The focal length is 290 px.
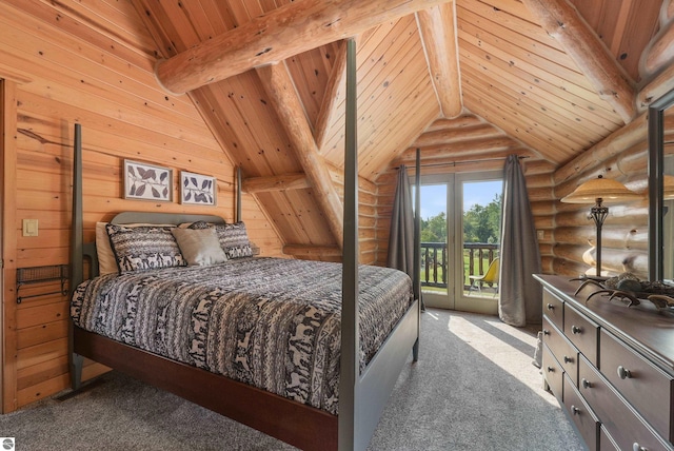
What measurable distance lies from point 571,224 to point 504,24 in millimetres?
2308

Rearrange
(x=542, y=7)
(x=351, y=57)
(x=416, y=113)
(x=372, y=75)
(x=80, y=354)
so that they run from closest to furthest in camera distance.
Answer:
(x=351, y=57) → (x=542, y=7) → (x=80, y=354) → (x=372, y=75) → (x=416, y=113)

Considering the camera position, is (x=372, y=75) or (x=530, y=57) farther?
(x=372, y=75)

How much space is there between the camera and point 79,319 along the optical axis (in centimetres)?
196

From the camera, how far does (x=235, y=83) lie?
2.70 m

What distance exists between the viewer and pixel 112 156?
7.73 ft

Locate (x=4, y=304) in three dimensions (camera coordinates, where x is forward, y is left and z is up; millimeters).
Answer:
(1787, 2061, -487)

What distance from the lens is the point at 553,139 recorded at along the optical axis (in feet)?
9.94

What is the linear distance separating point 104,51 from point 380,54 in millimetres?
2222

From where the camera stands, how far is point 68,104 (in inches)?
82.7

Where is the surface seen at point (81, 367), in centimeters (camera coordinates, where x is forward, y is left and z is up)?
(207, 184, -102)

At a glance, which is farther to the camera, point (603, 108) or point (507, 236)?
point (507, 236)

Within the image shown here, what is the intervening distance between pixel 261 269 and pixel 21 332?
155 cm

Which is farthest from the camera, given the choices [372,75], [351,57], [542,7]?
[372,75]

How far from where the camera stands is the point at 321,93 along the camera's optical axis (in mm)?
2572

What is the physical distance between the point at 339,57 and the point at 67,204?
2.31 metres

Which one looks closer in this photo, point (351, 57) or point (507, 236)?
point (351, 57)

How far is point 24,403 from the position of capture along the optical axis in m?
1.86

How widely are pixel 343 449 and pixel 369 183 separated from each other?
3585 mm

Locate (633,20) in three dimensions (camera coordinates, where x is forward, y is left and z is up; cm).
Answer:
(146, -150, 104)

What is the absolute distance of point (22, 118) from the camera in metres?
1.88

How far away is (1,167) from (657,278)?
12.5 feet

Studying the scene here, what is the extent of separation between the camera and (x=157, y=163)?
8.82 ft
